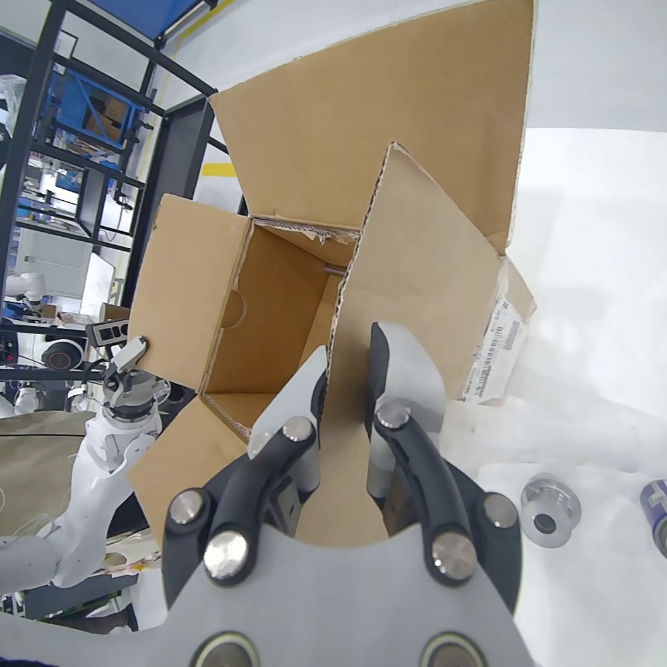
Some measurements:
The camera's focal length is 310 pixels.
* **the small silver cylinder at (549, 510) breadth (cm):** 7
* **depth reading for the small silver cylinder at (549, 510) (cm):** 29
